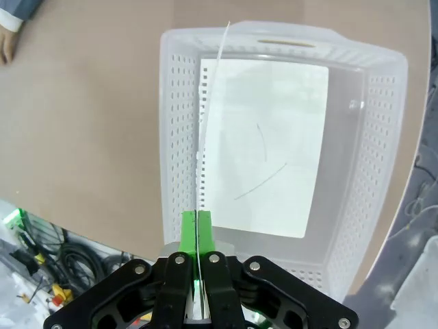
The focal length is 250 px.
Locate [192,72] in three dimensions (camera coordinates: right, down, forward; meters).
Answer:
(-0.028, -0.104, 0.252)

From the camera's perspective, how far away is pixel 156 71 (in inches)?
10.91

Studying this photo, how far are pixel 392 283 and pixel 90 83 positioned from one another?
1822 millimetres

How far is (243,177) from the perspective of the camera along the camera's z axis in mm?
293

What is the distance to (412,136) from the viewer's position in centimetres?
22.8

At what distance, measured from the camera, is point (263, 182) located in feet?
0.951

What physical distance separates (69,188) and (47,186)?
0.221ft

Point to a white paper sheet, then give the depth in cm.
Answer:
(205, 130), 28.2 cm

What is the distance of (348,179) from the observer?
0.263 meters

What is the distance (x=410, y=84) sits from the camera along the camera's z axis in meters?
0.211

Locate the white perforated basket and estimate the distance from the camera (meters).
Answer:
[177,137], 0.243 meters

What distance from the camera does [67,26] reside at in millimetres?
282

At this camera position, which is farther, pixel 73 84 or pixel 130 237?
pixel 130 237

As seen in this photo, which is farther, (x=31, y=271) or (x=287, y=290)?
(x=31, y=271)

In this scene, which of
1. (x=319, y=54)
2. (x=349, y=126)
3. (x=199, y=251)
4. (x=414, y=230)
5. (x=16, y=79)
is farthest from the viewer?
(x=414, y=230)

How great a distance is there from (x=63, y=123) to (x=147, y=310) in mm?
350

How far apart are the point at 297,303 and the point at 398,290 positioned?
1.806m

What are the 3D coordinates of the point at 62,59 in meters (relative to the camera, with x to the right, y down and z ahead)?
(-0.241, -0.169, 0.301)

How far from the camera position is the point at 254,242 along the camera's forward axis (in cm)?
32.0
